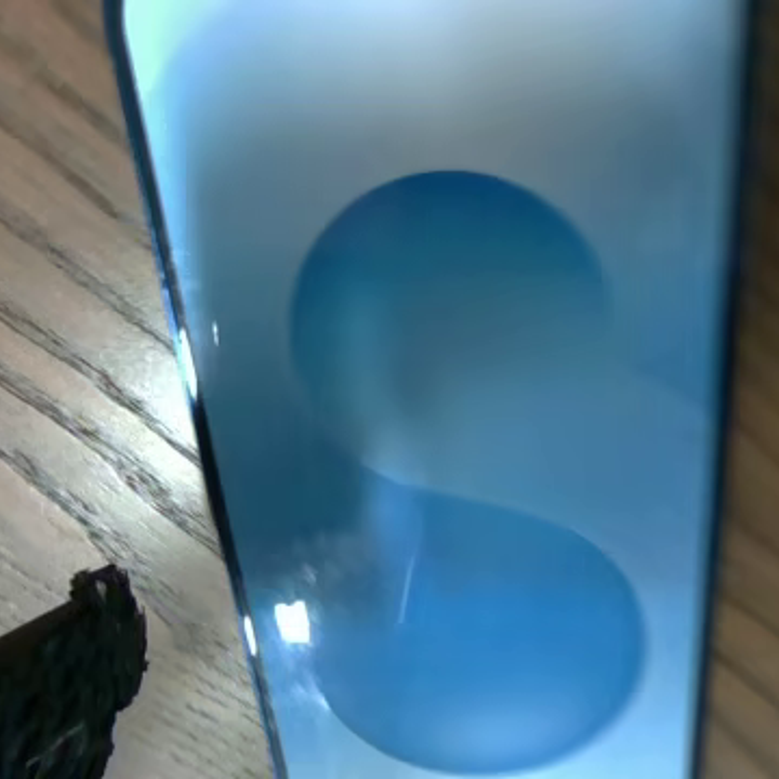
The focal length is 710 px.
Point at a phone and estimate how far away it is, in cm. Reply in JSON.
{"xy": [442, 169], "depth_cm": 8.9}
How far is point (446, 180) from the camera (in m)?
0.09
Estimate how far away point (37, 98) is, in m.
0.09
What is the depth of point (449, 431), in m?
0.10
